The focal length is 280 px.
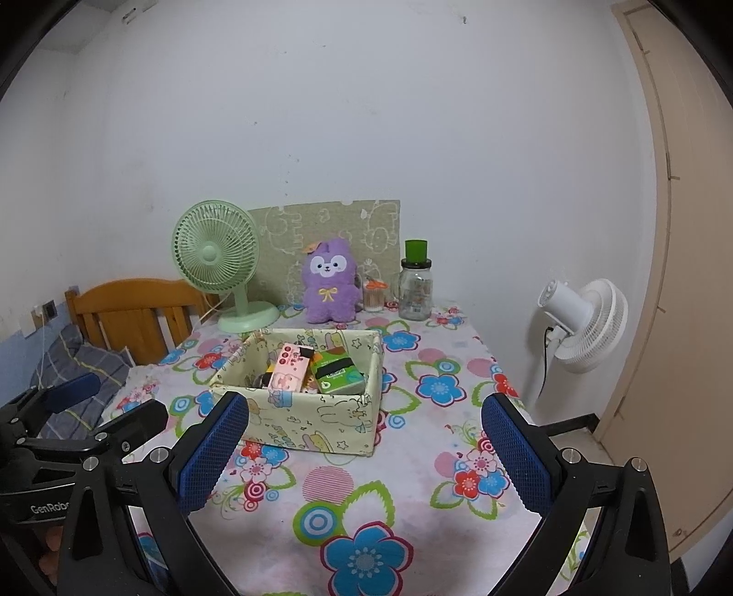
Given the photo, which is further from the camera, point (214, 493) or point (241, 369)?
point (241, 369)

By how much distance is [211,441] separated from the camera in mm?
75

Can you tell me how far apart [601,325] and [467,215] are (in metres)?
0.470

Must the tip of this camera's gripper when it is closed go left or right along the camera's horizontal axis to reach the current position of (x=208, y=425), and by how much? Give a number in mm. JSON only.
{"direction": "left", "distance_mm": 54}

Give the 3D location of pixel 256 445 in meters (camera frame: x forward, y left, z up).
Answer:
(0.324, 0.142, -0.173)

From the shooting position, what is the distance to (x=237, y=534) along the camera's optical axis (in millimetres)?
202

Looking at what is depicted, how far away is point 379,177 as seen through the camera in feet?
2.211

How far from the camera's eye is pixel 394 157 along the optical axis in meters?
0.651

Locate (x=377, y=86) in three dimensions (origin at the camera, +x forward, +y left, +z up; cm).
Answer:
(56.7, -3.5, 60.2)

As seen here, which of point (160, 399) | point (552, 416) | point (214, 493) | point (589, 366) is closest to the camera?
point (214, 493)

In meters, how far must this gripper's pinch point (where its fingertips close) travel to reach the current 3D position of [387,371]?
0.357

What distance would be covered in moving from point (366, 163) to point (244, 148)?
34.5 cm

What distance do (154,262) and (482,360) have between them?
1004 mm

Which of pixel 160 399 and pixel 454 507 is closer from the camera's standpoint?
pixel 454 507

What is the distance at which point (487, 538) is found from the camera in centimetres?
19.1

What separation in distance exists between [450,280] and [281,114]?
66.6cm

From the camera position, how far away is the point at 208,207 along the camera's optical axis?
49.7cm

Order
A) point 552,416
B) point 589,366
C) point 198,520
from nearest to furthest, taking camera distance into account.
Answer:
1. point 198,520
2. point 589,366
3. point 552,416

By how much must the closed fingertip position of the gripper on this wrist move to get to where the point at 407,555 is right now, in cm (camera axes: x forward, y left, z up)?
(6.0, -3.9, -18.8)

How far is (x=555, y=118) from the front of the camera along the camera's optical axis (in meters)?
0.554

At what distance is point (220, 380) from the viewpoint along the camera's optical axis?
31.0 cm

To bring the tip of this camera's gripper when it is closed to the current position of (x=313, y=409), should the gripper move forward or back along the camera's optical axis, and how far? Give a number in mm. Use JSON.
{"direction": "forward", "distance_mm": 152}

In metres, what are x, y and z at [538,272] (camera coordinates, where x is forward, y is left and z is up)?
(0.752, -0.543, 0.131)

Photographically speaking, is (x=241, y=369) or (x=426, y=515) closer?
(x=426, y=515)

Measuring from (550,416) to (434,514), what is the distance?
110.2 centimetres

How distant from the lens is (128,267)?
2.473 ft

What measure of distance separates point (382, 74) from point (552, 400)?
1.309 meters
